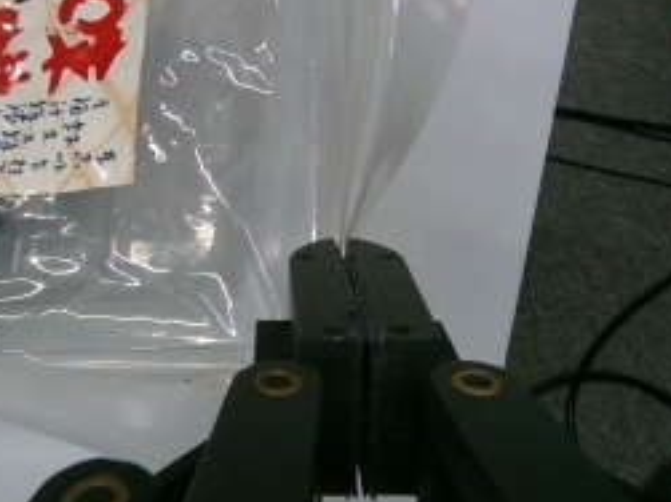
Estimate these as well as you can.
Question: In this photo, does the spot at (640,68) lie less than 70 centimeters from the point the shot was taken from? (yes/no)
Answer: no

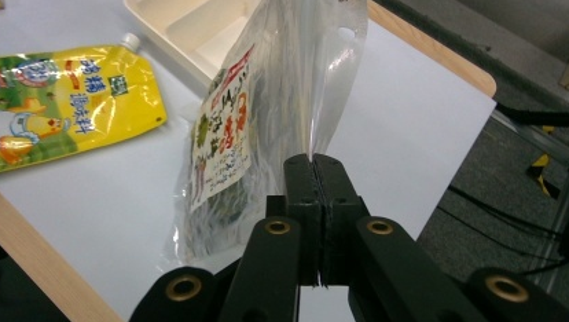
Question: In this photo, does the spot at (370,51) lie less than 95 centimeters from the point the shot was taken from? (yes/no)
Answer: yes

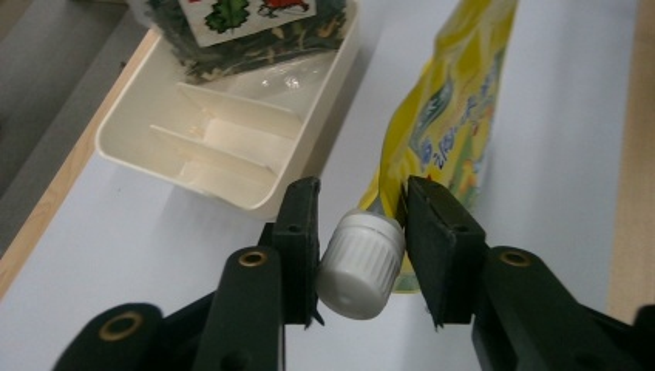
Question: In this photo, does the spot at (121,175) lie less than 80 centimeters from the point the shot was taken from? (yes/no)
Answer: yes

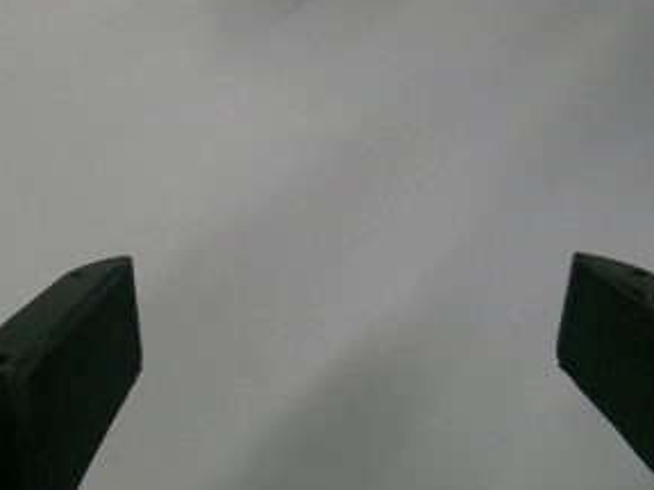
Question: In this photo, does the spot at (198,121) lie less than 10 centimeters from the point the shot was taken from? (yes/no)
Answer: no

